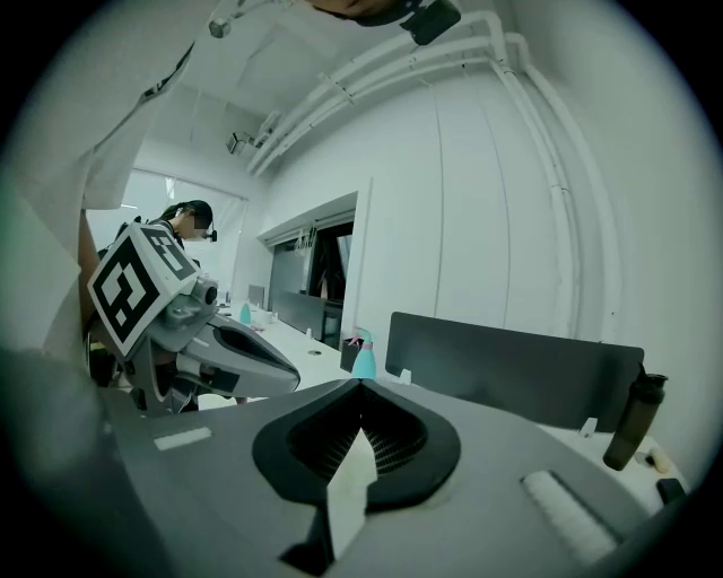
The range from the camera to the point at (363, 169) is 110.8 centimetres.
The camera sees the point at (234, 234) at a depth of 225.2 centimetres.
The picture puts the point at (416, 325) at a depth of 53.0 centimetres.
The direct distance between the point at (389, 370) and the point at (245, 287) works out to 272.2 centimetres.
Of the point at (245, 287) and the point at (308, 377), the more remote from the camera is the point at (245, 287).
